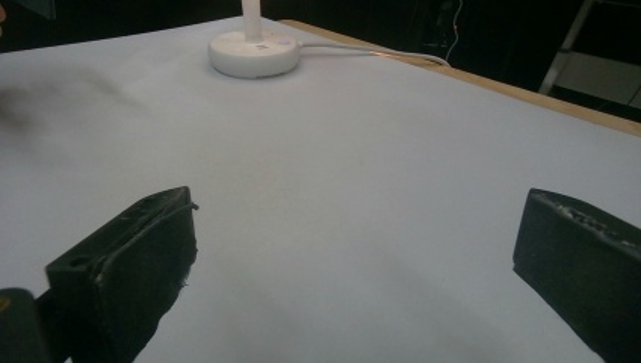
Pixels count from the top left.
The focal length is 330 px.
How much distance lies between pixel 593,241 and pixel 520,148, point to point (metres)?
About 0.28 metres.
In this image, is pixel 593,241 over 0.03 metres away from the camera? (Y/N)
Y.
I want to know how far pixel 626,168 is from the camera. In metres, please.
About 0.28 metres.
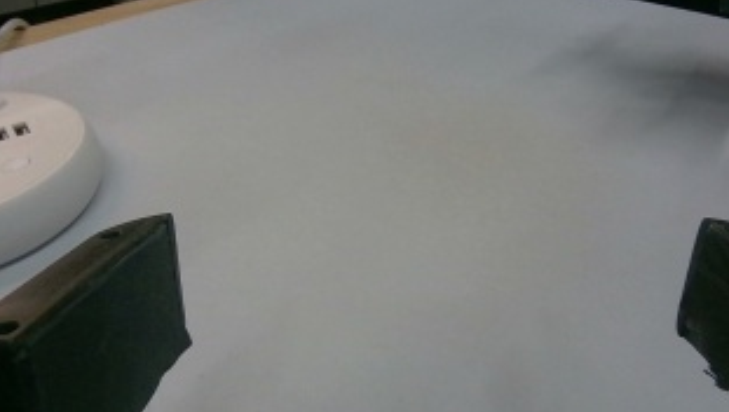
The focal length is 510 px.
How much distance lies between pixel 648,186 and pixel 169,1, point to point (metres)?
About 0.48 metres.
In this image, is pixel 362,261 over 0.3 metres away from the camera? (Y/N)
N.
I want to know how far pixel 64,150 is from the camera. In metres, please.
About 0.23 metres.
